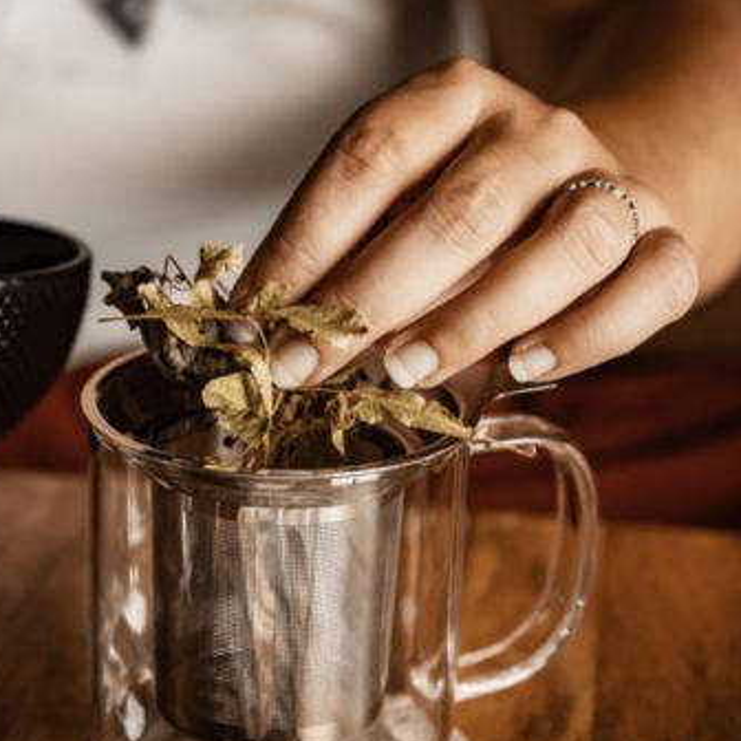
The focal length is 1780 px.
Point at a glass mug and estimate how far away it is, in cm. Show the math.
Pixel: (298, 605)
Edge pixels: (95, 640), (594, 556)
Apparent size = sqrt((594 - 95)^2 + (640 - 556)^2) = 506 px
Physical size ≈ 12.5 cm
Distance from the camera = focal length * physical size / apparent size = 1780 * 12.5 / 506 = 44.0 cm
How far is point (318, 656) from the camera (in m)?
0.432
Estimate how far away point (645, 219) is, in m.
0.455
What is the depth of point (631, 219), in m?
0.445
